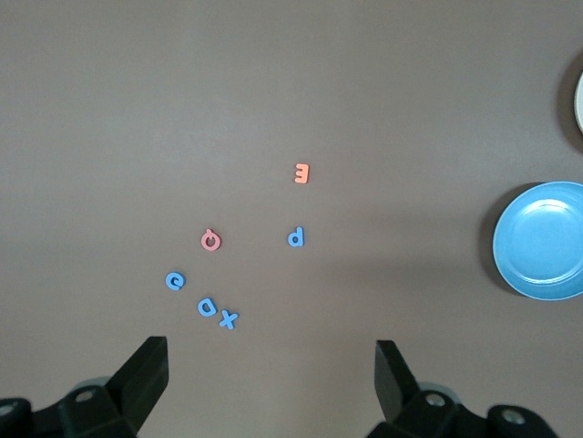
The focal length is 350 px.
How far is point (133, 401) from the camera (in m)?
0.120
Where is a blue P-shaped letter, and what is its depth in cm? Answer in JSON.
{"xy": [296, 237], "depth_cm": 61.5}
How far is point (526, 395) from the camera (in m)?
0.637
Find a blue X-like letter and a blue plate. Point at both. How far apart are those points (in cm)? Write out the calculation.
Blue X-like letter: pixel (228, 318), depth ≈ 64.1 cm
Blue plate: pixel (537, 245), depth ≈ 59.5 cm
Offset across the image ≈ 55.1 cm
Depth offset = 64.1 - 59.5 = 4.6 cm
Distance = sqrt(offset across the image^2 + depth offset^2) = sqrt(55.1^2 + 4.6^2) = 55.3 cm
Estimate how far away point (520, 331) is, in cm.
62.2
